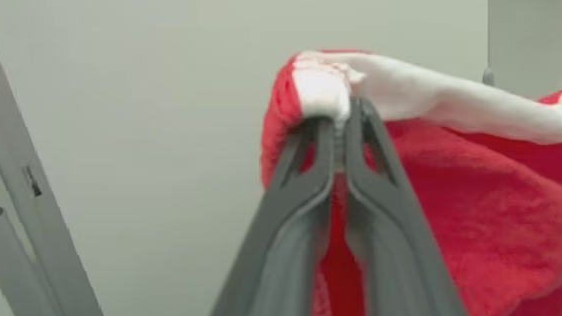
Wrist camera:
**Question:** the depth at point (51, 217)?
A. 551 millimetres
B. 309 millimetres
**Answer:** A

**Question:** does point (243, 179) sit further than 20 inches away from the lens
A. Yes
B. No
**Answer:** A

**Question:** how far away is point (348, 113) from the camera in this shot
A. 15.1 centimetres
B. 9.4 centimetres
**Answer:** B

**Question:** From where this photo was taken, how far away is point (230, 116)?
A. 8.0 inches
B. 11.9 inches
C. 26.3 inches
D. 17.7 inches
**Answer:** C

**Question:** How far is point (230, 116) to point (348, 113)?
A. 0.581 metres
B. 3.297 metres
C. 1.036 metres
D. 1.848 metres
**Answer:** A

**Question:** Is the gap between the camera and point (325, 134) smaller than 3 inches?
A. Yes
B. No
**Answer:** B

